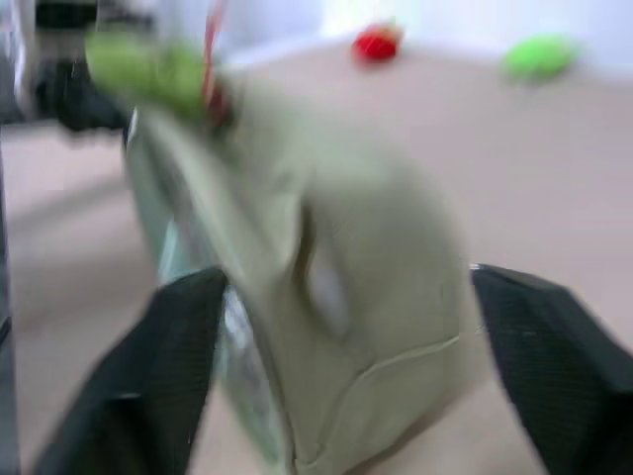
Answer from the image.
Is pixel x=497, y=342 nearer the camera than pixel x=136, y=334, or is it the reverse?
pixel x=136, y=334
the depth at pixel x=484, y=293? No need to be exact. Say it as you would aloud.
ten centimetres
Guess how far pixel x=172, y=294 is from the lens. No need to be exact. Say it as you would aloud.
eight centimetres
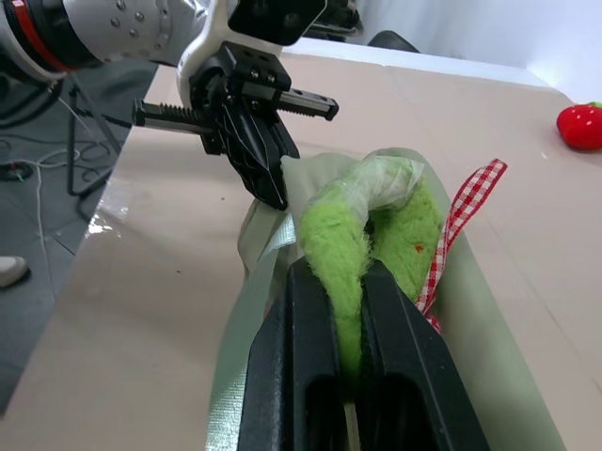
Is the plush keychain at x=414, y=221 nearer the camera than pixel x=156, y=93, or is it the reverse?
the plush keychain at x=414, y=221
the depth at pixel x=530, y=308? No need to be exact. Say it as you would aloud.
thirty-two centimetres
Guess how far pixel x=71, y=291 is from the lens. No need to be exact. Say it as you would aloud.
twenty-six centimetres
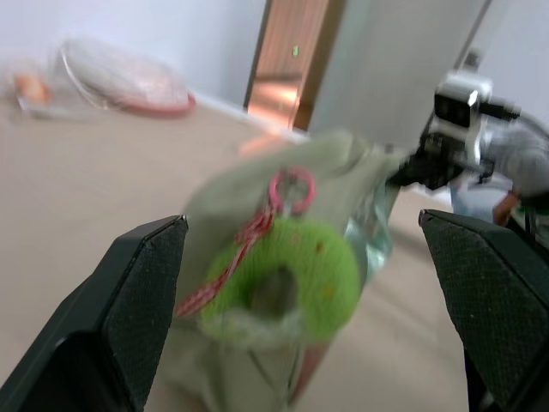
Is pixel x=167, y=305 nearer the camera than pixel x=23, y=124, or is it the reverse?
pixel x=167, y=305
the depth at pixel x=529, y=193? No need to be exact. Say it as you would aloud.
forty centimetres
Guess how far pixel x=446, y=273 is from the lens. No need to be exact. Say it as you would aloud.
nine centimetres
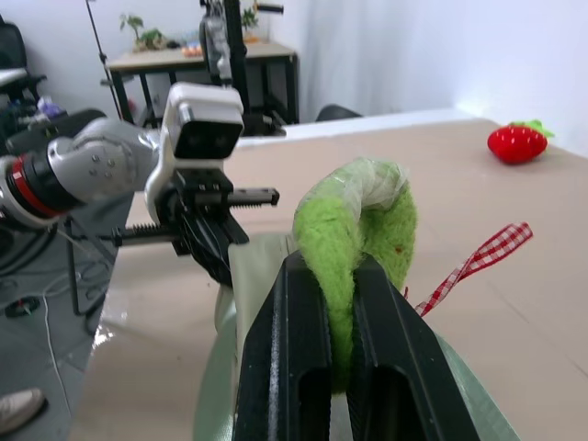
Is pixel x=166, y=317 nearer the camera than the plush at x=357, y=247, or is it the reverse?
the plush at x=357, y=247
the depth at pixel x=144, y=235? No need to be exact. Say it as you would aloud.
twenty-four centimetres
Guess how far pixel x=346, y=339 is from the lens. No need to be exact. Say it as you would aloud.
six centimetres
